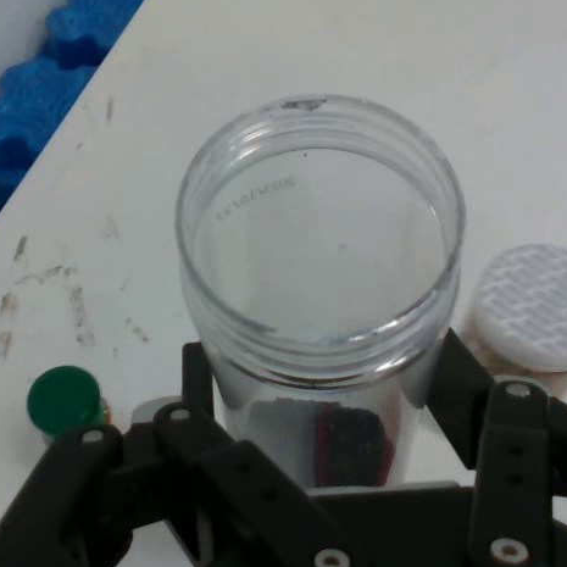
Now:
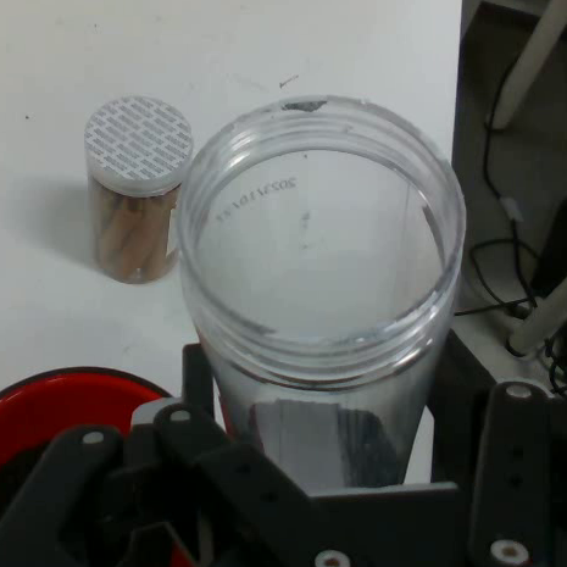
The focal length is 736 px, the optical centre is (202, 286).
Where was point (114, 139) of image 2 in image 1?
[516, 300]
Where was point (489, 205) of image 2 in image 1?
out of view
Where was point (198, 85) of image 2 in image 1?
[536, 207]
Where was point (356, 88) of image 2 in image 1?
out of view
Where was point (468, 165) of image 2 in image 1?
out of view
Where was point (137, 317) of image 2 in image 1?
hidden
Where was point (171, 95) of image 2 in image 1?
[505, 219]
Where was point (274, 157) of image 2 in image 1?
moved
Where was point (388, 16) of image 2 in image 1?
out of view
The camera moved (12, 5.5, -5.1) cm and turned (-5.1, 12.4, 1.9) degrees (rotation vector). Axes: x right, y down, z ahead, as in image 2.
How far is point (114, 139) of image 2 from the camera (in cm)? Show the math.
Same point in image 1: (516, 300)
Lens distortion: small
Without the rotation = (516, 300) rotated by (5.1, -12.4, -1.9) degrees = (341, 228)
Disparity in x = 341 - 114 = 227 px
Pixels from centre = 341 - 202 = 139 px
Depth = (focal length * move right - pixels from centre * move ahead) / disparity = (736 * 12 - 139 * (-5.1)) / 227 = (8832 - (-708.9)) / 227 = 9540.9 / 227 = 42.0 cm
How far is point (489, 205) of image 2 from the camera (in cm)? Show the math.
Same point in image 1: out of view, so can't triangulate
Estimated depth: about 128.2 cm
